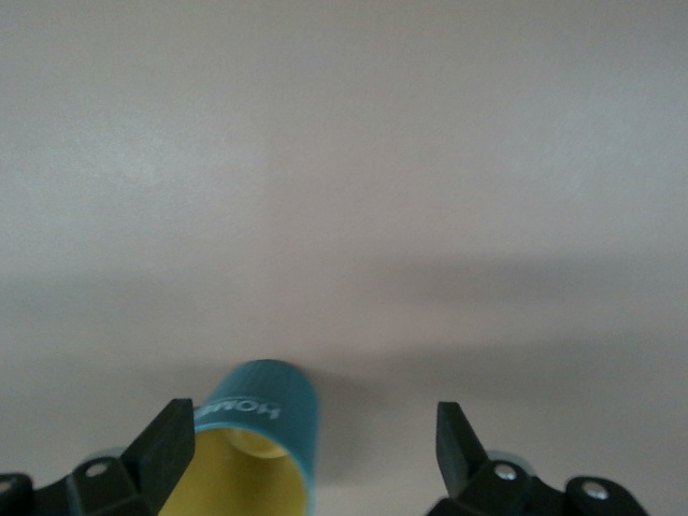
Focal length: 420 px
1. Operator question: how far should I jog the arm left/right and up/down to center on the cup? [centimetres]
5.5 centimetres left and 10.0 centimetres down to line up with the cup.
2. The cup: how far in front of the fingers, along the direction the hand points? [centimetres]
Roughly 11.9 centimetres ahead of the tips.
